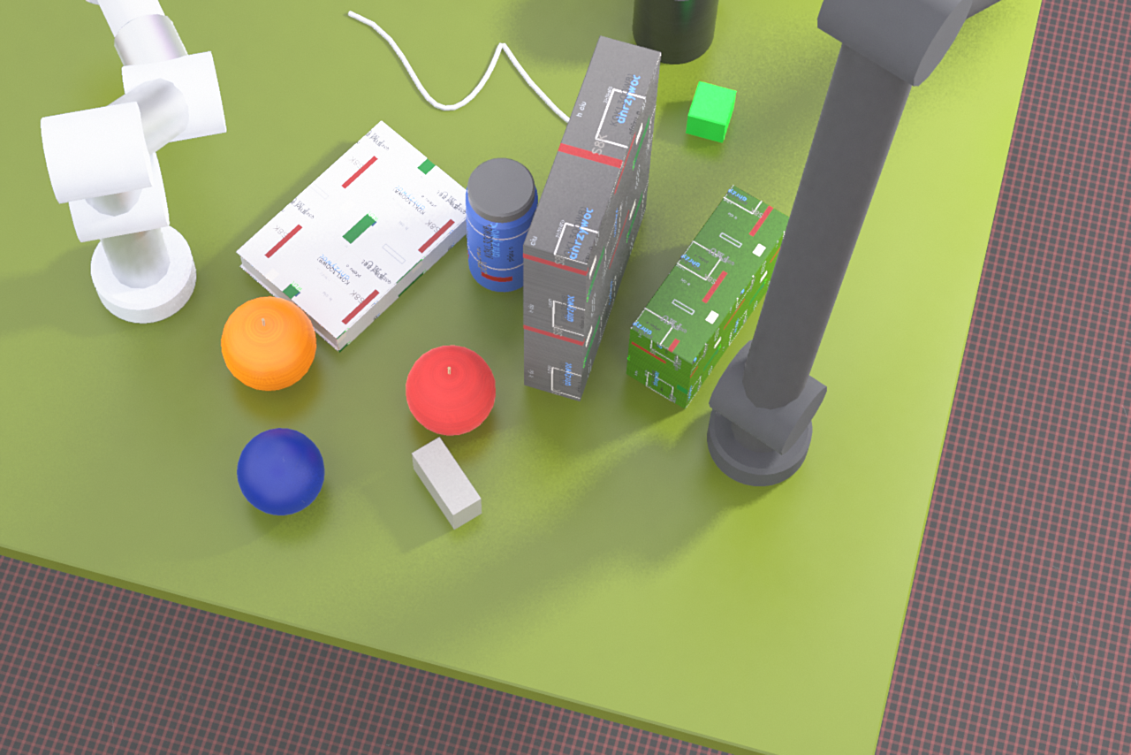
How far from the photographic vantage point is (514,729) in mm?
2585

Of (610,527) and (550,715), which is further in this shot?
(550,715)

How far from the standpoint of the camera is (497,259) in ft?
6.377

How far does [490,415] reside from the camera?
195.7cm

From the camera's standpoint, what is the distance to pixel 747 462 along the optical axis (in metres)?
1.904

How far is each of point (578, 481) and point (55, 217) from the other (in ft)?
1.785

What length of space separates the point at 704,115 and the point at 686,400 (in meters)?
0.283

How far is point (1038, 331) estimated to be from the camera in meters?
2.809

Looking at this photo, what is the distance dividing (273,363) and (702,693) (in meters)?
0.462

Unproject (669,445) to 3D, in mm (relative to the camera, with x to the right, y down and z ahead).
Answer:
(91, 59, 1948)

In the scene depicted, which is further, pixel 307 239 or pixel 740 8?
pixel 740 8

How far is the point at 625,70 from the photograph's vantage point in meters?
1.794

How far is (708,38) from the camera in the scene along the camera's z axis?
2.098 metres

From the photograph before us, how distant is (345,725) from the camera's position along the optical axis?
258.4cm

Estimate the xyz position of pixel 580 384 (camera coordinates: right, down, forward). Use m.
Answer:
(0.013, 0.006, 1.929)

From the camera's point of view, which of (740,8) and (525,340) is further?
(740,8)

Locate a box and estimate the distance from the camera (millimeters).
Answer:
[706, 297], 1901 millimeters

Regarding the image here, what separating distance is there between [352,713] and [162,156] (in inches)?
31.81
